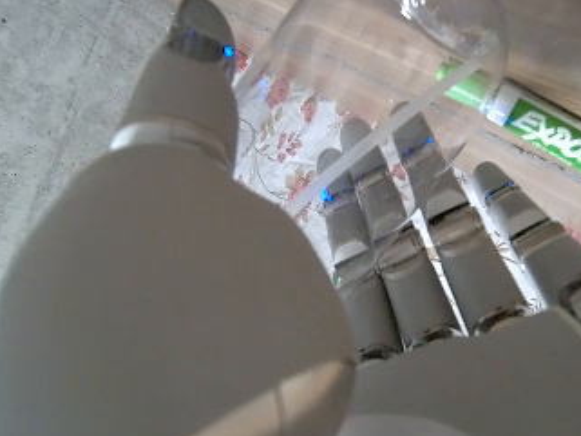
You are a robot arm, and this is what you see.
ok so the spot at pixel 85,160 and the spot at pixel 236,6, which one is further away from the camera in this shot spot at pixel 85,160
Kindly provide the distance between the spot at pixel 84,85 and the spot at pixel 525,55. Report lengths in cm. 79.7
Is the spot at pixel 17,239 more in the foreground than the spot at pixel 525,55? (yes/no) no
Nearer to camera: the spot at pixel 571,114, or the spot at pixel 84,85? spot at pixel 571,114
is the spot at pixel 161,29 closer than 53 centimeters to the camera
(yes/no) no
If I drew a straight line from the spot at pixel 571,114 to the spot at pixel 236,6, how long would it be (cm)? 33.4
